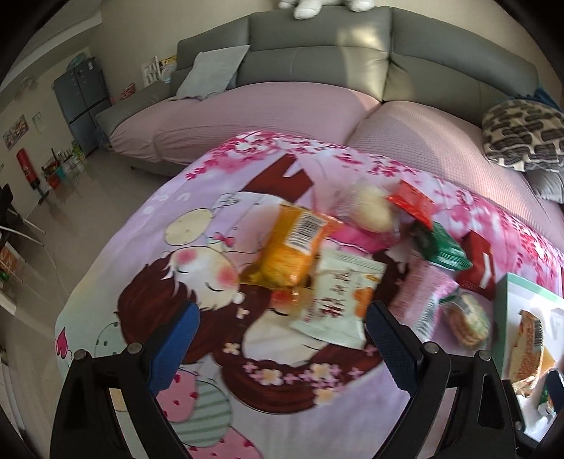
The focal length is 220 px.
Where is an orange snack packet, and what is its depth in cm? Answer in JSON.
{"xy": [284, 262], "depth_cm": 18.0}
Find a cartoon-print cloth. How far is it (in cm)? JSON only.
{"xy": [255, 388], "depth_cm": 15.3}
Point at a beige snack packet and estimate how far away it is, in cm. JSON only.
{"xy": [347, 279], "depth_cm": 19.0}
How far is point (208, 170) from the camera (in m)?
0.334
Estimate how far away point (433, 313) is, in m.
0.141
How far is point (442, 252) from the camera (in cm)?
16.6
